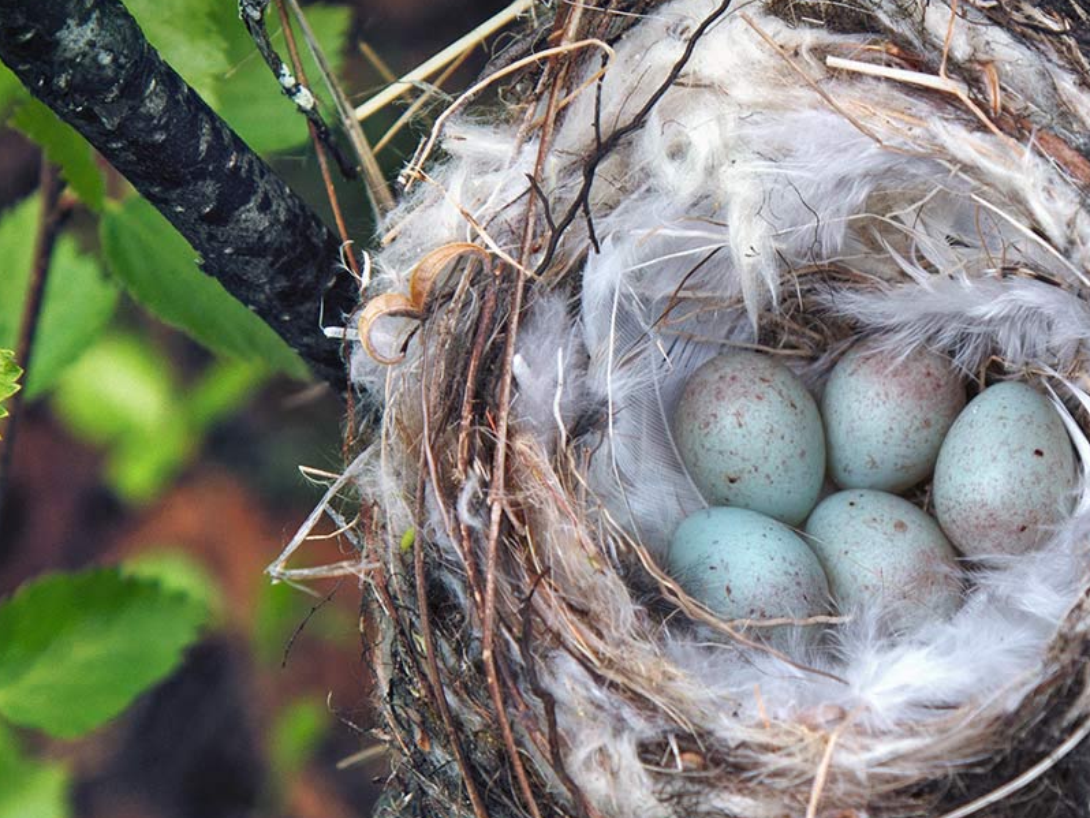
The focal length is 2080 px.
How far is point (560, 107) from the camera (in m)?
0.194
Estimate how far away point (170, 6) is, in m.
0.172
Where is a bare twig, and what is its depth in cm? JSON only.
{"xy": [26, 353], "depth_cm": 20.1}
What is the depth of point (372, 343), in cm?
19.0
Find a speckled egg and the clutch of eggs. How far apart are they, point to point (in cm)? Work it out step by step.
Speckled egg: pixel (750, 437), depth: about 22.6 cm
Clutch of eggs: pixel (872, 478), depth: about 23.6 cm
Gap in the image plane: about 1.4 cm
Depth gap = 23.6 - 22.6 = 1.0 cm
Total distance = sqrt(gap in the image plane^2 + depth gap^2) = sqrt(1.4^2 + 1.0^2) = 1.7 cm
